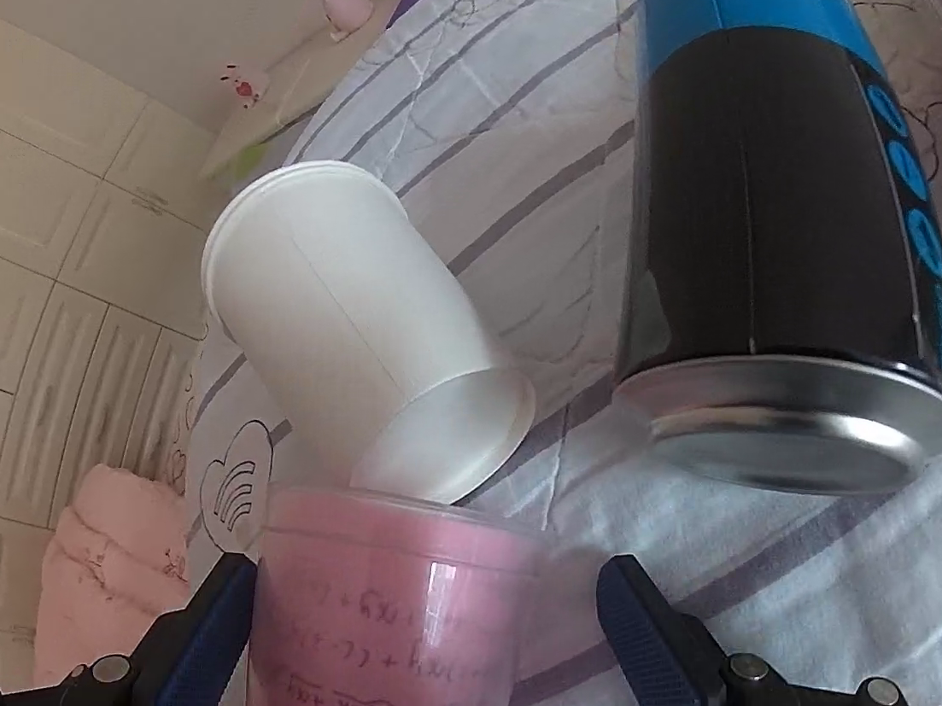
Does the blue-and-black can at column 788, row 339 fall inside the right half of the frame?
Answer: yes
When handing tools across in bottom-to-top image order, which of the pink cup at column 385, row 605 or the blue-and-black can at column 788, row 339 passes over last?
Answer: the blue-and-black can
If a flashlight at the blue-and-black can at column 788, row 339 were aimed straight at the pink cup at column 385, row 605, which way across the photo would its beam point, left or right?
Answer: left
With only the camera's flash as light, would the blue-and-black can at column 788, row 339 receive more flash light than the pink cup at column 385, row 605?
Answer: yes
